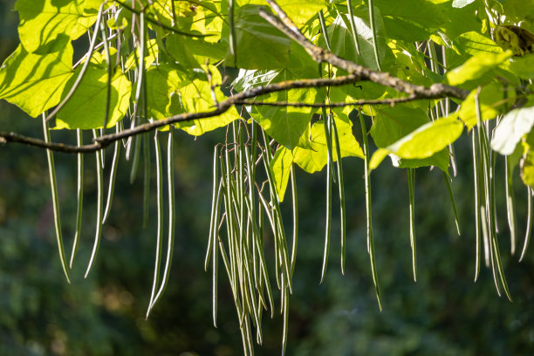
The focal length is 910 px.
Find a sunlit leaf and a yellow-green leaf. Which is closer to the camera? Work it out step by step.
Sunlit leaf: pixel (422, 142), depth ≈ 132.5 cm
Yellow-green leaf: pixel (95, 101), depth ≈ 175.4 cm
Depths: 132.5 < 175.4
Closer: sunlit leaf
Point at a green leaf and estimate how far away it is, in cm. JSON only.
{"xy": [288, 115], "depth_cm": 175.2}
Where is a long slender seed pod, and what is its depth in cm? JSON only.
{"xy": [490, 201], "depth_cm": 154.4}
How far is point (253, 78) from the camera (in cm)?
178.6
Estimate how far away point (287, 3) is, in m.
1.676
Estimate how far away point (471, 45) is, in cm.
182.7
